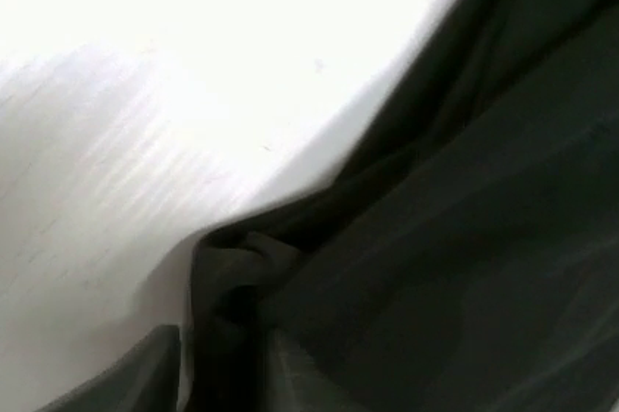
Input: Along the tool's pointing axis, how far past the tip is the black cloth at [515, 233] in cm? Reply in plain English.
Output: 5.8 centimeters or so.
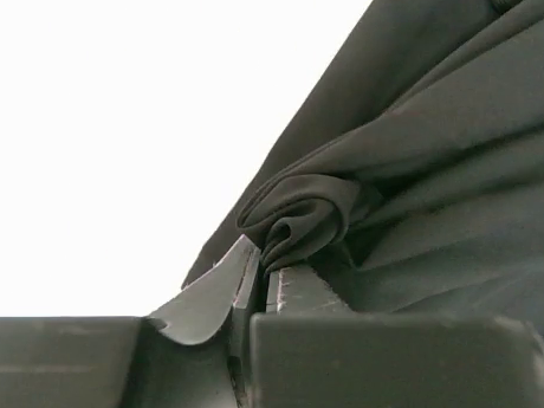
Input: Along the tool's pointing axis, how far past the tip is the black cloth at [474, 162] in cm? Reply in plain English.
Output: 2.7 centimeters or so.
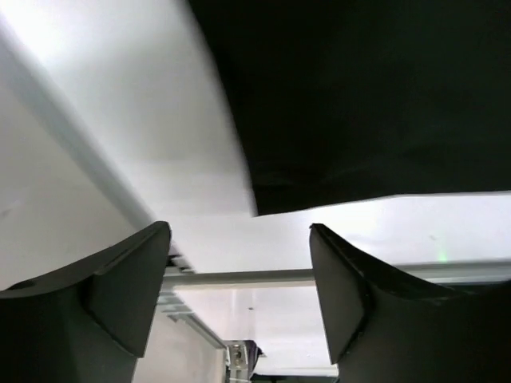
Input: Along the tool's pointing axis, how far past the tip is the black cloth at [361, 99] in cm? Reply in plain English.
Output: 4.4 centimeters or so.
